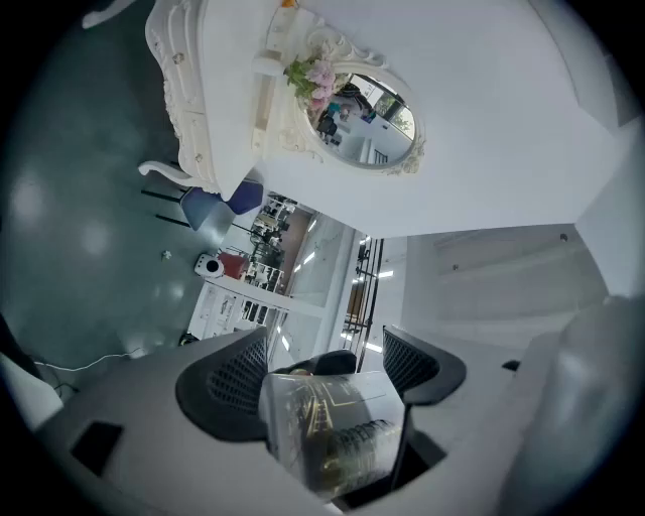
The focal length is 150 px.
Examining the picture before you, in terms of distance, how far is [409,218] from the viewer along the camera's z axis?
3.585 feet

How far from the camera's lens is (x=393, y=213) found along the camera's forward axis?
109.4 centimetres

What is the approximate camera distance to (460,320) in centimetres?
295.0

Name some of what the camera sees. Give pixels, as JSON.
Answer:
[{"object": "clear bottle", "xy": [333, 428]}]

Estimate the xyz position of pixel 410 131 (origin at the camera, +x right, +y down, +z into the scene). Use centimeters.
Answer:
(40.6, -59.0, 54.4)

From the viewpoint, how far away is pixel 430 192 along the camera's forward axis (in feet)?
2.570

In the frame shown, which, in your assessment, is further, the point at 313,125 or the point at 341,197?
the point at 341,197

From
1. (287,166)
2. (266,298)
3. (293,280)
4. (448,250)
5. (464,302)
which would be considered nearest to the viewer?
(287,166)

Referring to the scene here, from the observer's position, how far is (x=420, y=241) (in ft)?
14.160

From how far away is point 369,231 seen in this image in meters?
1.502

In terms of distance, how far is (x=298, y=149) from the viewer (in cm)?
75.8

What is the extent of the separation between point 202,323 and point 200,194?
363.2 centimetres

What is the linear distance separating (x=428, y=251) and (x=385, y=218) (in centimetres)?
396.6

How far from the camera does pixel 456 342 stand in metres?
2.822

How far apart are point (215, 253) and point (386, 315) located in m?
4.486

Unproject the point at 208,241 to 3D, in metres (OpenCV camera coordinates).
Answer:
(-1.794, -0.225, 2.007)

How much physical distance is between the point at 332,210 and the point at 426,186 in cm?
77.3

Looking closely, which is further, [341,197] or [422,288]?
[422,288]
